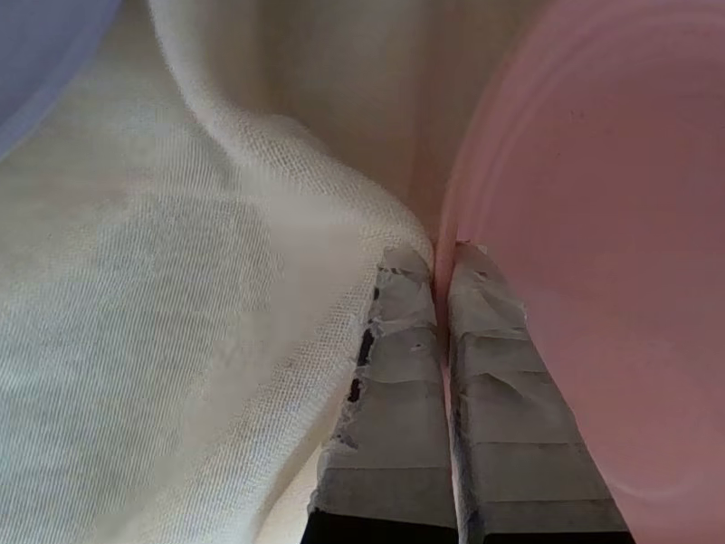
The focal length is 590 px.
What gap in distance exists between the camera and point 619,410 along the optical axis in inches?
7.02

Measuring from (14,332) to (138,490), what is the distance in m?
0.053

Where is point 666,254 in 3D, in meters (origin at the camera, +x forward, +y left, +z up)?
(0.181, -0.096, 0.005)

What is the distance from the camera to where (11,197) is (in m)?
0.134

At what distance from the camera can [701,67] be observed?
0.177 meters

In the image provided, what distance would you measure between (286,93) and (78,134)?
51 mm

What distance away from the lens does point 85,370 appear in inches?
5.79

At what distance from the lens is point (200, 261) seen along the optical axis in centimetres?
15.6

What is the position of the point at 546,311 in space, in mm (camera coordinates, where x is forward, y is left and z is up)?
(169, -54, -12)

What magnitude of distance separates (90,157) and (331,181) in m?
0.058

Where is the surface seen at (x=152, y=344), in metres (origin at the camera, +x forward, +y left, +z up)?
(0.154, 0.054, -0.019)

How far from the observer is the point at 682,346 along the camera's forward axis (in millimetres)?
184

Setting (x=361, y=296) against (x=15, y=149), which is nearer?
(x=15, y=149)

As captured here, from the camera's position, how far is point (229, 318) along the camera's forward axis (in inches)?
6.31

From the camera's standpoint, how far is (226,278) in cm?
15.9

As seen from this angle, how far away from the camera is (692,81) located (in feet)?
0.580

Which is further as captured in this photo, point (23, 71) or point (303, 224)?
point (303, 224)

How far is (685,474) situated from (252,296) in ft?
0.493

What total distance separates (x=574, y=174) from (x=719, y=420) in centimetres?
9.8

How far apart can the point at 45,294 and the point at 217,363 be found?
4.5cm

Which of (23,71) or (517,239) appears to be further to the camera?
(517,239)
